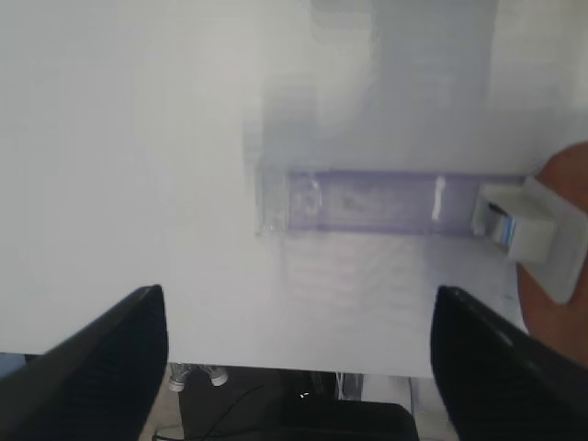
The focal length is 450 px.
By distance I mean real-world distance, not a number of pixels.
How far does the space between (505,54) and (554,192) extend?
0.208ft

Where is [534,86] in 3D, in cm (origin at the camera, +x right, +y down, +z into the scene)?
(10.6, -5.0, 20.2)

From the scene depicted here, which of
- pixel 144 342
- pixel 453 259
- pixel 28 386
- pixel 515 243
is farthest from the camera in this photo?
pixel 453 259

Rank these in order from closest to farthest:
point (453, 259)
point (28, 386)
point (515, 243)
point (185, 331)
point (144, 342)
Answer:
1. point (28, 386)
2. point (144, 342)
3. point (515, 243)
4. point (453, 259)
5. point (185, 331)

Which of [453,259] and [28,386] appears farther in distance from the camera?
[453,259]

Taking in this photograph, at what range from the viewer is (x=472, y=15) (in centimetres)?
19.4

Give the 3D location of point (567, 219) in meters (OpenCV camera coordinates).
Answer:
(0.103, 0.007, 0.171)

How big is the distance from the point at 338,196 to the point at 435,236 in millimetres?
53

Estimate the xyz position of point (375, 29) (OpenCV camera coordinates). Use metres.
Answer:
(0.035, -0.075, 0.198)

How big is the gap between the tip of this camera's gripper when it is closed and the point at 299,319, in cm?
13.5

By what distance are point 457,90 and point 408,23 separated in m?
0.037

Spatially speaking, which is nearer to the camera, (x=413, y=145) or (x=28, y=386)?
(x=28, y=386)

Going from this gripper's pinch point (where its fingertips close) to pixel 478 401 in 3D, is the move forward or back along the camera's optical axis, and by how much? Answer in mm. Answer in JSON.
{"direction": "back", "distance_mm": 29}

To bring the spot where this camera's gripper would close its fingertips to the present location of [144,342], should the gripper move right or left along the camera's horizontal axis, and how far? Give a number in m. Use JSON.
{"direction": "left", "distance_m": 0.035}

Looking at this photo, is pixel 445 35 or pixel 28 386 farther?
pixel 445 35

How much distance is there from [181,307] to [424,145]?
0.512 feet

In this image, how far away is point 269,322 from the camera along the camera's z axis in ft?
0.827

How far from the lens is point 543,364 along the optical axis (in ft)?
0.261

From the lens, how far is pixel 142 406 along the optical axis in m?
0.104

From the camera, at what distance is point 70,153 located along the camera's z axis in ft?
0.743

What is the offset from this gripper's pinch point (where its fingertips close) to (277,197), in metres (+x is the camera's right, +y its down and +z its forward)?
(-0.010, -0.030, 0.106)

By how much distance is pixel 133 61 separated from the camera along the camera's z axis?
20.9cm

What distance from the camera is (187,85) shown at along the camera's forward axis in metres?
0.211

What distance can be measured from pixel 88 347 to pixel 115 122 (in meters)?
0.157

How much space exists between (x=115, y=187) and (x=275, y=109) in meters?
0.092

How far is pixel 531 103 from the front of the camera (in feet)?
0.671

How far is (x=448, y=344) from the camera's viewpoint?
0.106 metres
